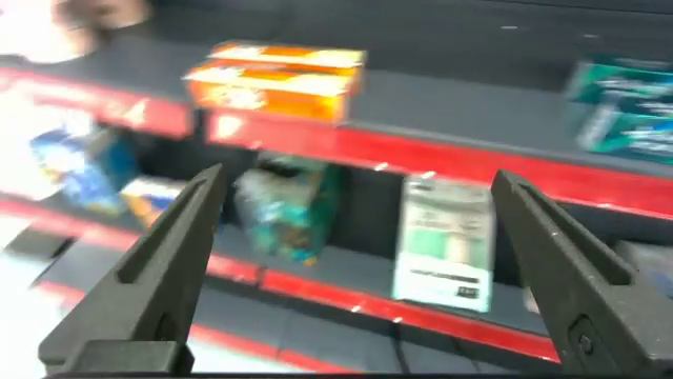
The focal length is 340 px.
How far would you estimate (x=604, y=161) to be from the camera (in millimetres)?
354

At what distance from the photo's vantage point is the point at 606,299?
70 mm

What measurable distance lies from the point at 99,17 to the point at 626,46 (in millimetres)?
832

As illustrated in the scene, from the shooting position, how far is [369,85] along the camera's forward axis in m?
0.453

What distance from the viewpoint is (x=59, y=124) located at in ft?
2.200

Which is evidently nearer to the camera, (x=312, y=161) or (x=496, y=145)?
(x=496, y=145)

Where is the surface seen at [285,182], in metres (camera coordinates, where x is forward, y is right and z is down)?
(0.602, -0.088, -0.022)

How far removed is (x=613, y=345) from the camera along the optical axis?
2.65 inches

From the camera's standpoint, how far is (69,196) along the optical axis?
2.633ft

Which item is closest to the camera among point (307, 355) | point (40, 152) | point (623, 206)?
point (623, 206)

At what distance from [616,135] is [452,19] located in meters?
0.314

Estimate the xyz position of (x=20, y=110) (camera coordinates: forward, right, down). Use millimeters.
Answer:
(753, -695, -189)

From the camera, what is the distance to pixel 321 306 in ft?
3.298

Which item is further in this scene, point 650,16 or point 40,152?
point 40,152

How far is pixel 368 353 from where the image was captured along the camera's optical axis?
0.931 meters

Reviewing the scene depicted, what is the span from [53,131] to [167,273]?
81.1cm

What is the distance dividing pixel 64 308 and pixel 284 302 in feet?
2.529

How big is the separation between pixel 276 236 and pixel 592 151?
0.511 meters

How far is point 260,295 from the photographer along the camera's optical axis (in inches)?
40.35

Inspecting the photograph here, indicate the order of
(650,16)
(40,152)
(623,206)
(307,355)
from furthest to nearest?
(307,355) → (40,152) → (650,16) → (623,206)

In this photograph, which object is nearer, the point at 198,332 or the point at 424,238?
the point at 424,238

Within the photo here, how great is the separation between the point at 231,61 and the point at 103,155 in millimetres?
456

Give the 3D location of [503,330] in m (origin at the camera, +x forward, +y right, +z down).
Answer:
(0.637, 0.310, 0.249)
